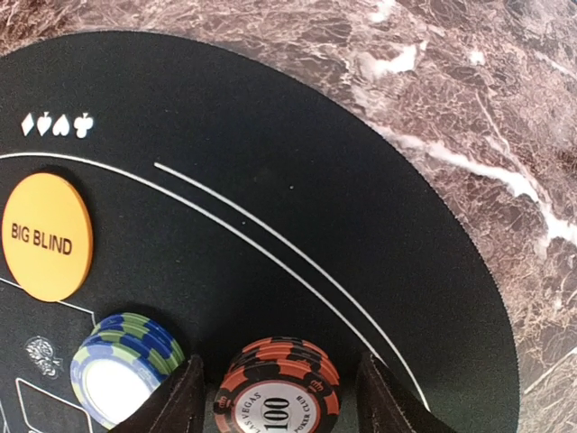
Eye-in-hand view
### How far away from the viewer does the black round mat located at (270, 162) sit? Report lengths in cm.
About 9.6 cm.

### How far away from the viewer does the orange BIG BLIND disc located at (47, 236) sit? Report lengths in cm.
About 9.2 cm.

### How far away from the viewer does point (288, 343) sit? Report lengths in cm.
About 9.3 cm.

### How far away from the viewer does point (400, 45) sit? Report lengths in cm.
About 9.7 cm.

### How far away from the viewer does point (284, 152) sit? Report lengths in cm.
About 9.6 cm.

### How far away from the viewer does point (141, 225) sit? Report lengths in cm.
About 9.6 cm.

